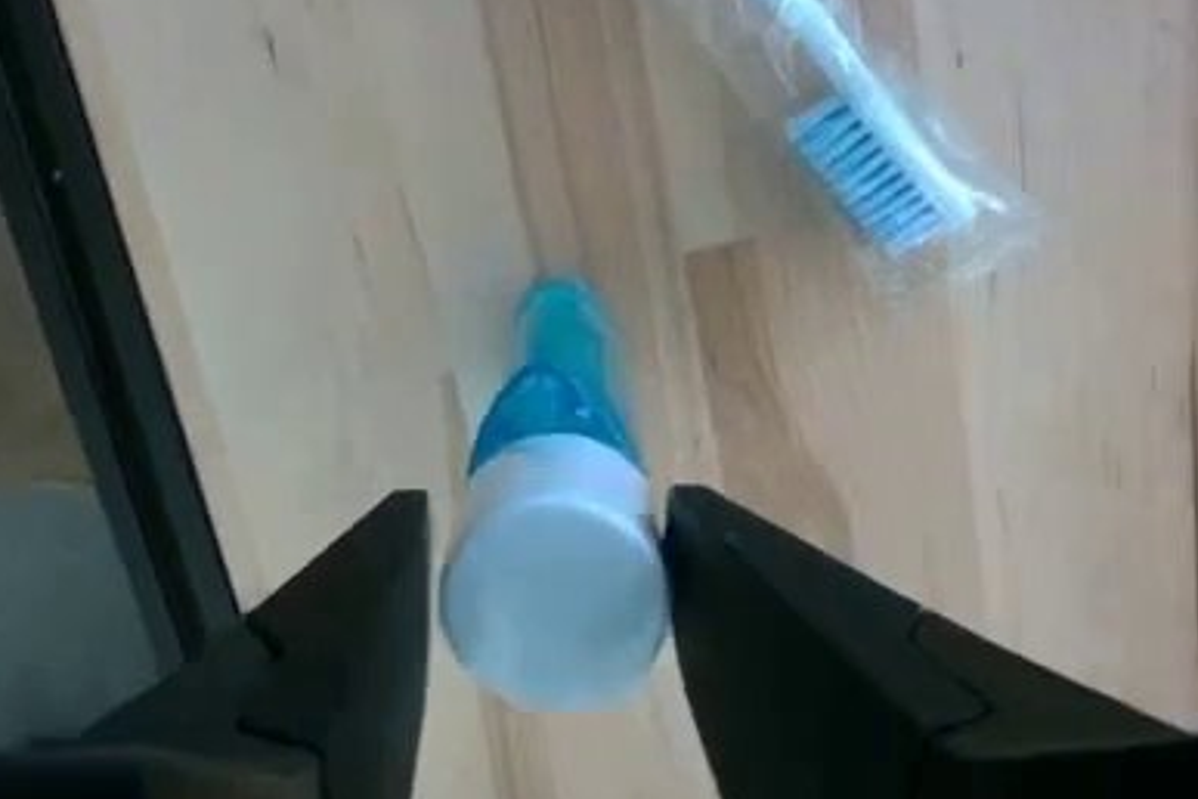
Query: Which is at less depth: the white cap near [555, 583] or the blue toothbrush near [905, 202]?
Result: The white cap.
